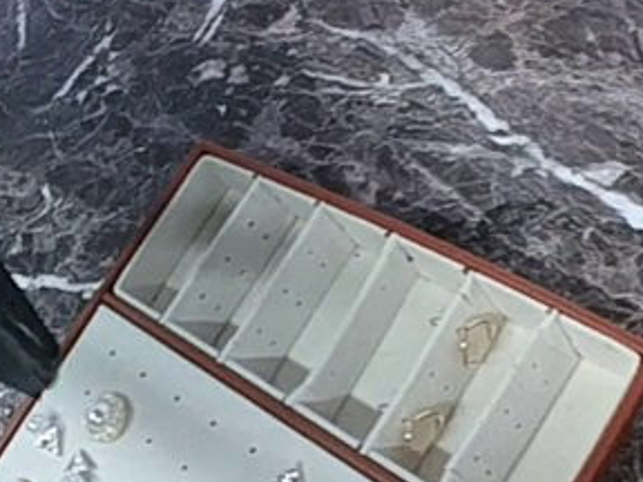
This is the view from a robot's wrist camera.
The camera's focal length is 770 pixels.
farther object (the spot at [469, 282] | the spot at [21, 72]):
spot at [21, 72]
the spot at [302, 373] z-depth (meters):
0.203
viewer distance to the spot at [298, 255] (meters):
0.217
camera depth of the spot at [231, 369] (meters):
0.207
greater camera distance (the spot at [88, 25], the spot at [262, 364]):
spot at [88, 25]
